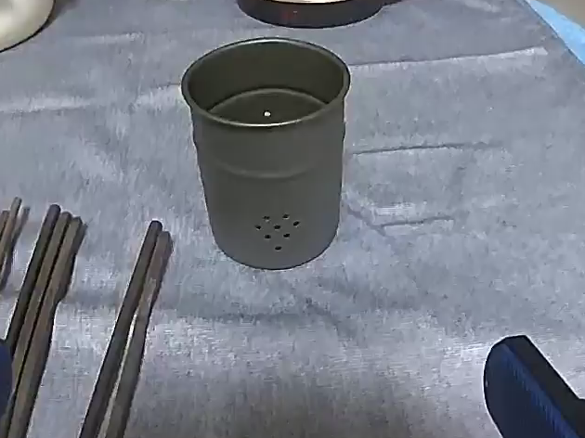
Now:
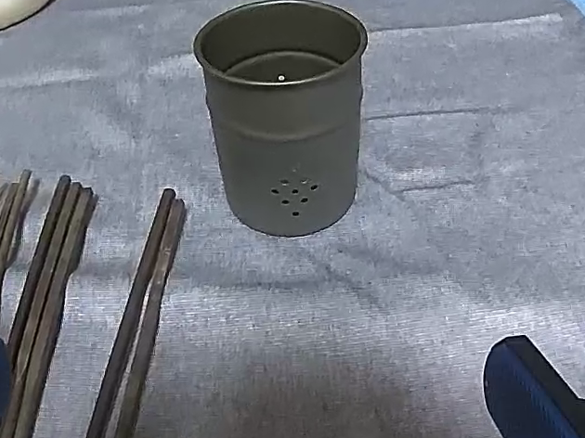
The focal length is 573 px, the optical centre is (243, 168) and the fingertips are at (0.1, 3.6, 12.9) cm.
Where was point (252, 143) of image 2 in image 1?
[236, 180]
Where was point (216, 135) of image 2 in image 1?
[202, 169]
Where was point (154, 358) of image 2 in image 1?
[138, 386]
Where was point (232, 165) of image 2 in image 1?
[217, 201]
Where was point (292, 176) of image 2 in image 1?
[275, 213]
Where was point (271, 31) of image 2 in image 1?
[257, 69]
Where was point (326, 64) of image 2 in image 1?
[310, 103]
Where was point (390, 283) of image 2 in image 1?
[368, 317]
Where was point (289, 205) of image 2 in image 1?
[271, 240]
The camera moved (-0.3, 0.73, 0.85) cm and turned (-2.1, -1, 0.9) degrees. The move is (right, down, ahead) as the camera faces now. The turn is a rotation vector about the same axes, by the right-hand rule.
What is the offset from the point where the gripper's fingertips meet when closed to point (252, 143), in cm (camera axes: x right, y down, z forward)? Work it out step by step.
In image 1: (236, 180)
Lens distortion: small
Without the rotation = (236, 180) rotated by (2.1, 1, -0.9) degrees = (246, 159)
Parallax in y = 159 − 143 = 16 px
Pixels from centre = 159 − 168 = -9 px
Depth = (focal length × move down − pixels from centre × move ahead) / parallax = (573 × 0.73 − (-9) × 0.85) / 16 = (418.29 − (-7.65)) / 16 = 425.94 / 16 = 26.6 cm
Right of the camera = (x − centre x) × depth / focal length = (252 − 243) × 26.6 / 573 = 0.4 cm
Down from the camera = (y − centre y) × depth / focal length = (143 − 168) × 26.6 / 573 = -1.2 cm
From the fingertips = (right, down, depth) − fingertips = (0.4, -1.2, 26.6) − (0.1, 3.6, 12.9) = (0.3, -4.8, 13.7) cm
Is that point where the fingertips would close? no
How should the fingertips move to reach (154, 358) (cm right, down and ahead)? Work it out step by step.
In image 1: (138, 386)
Lens distortion: too large to triangulate
Depth ≈ 24.8 cm
Right of the camera ≈ -4.1 cm
Down from the camera ≈ 8.6 cm
From the fingertips = (right, down, depth) − fingertips = (-4.1, 8.6, 24.8) − (0.1, 3.6, 12.9) = (-4.2, 5.0, 11.9) cm
Is that point where the fingertips would close? no
